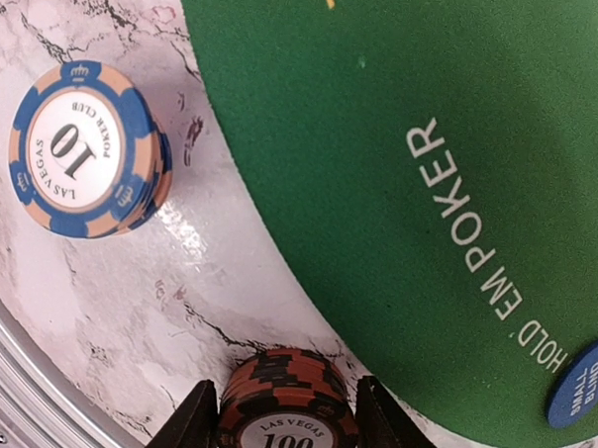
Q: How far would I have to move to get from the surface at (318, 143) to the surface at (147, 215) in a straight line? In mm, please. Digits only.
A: 49
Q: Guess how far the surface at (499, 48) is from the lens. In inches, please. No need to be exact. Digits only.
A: 3
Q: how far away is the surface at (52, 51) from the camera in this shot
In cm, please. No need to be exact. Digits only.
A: 8
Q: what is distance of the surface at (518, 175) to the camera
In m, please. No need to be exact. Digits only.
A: 0.09
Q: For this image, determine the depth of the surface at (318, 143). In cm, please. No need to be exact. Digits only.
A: 8
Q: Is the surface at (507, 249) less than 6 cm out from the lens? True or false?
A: false
